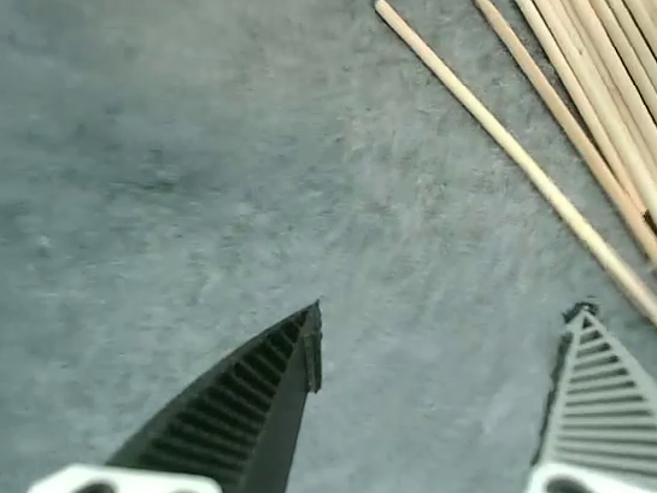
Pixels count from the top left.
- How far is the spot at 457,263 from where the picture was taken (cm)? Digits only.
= 24
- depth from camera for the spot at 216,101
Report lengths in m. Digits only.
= 0.26
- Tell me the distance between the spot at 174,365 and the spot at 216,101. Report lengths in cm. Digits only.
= 12
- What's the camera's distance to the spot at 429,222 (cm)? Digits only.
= 24
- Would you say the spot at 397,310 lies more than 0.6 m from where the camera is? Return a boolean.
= false
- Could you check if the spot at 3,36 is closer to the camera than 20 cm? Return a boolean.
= false
